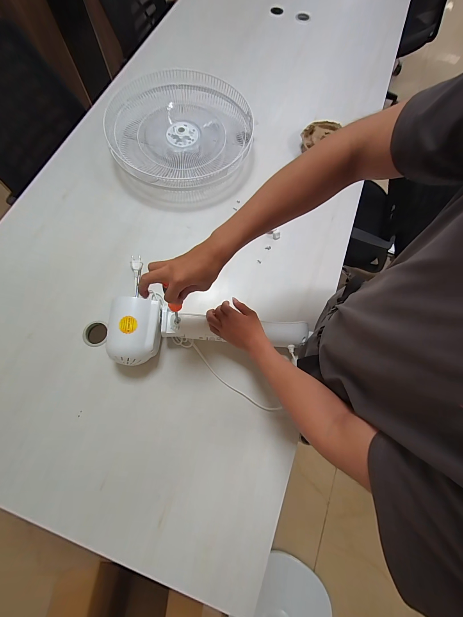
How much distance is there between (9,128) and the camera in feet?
2.715

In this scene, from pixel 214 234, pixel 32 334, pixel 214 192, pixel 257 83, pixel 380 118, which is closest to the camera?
pixel 380 118

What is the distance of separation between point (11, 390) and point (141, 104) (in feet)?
2.961

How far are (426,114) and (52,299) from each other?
81.0 cm

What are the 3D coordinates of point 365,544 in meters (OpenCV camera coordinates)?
(0.600, 1.056, 1.159)

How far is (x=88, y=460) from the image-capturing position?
0.575m

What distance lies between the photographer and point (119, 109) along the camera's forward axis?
0.796 metres

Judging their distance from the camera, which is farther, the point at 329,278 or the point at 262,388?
the point at 329,278

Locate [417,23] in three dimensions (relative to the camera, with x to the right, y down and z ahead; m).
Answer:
(0.986, -1.512, 1.372)

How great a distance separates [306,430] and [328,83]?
1.795 meters

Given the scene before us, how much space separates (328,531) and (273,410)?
3.275 ft

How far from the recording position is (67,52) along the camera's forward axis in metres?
1.416

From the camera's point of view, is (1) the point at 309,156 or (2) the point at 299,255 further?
(2) the point at 299,255

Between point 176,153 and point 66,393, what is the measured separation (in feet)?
2.428

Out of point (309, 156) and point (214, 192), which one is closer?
point (309, 156)

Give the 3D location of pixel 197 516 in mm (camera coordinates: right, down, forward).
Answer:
(-72, 444, 552)

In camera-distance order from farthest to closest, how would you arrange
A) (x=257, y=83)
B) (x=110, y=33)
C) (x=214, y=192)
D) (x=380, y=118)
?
1. (x=257, y=83)
2. (x=110, y=33)
3. (x=214, y=192)
4. (x=380, y=118)

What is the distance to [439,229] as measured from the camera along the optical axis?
28.9cm

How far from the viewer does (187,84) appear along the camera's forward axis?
2.788 ft

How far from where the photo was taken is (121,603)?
1023 millimetres

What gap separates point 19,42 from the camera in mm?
813

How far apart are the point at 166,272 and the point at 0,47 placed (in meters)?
0.970

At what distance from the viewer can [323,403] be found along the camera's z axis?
1.283 feet
